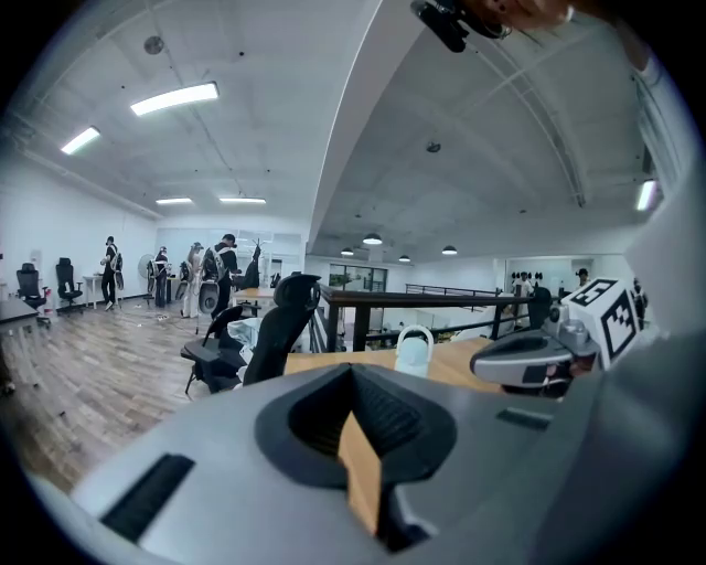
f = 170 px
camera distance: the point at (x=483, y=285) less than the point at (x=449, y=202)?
no
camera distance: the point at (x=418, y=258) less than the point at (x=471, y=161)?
no
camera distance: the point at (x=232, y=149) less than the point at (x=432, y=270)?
yes
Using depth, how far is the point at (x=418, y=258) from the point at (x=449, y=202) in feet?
about 7.8 feet
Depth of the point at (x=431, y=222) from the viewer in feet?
about 17.9 feet
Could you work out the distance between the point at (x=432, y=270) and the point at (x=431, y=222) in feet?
about 6.1 feet
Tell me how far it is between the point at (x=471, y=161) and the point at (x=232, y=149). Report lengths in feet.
about 16.1 feet
